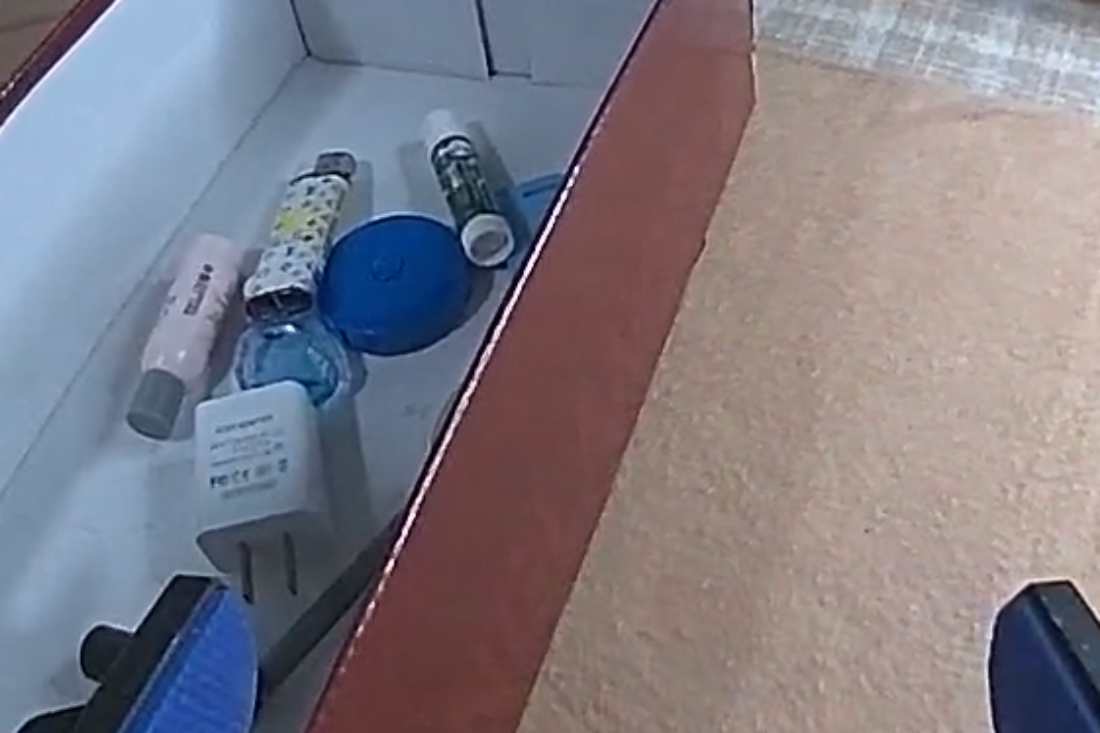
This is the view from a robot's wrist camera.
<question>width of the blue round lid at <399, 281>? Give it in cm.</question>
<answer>About 4.8 cm.</answer>
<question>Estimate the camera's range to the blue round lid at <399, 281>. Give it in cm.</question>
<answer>Estimated at 37.3 cm.</answer>
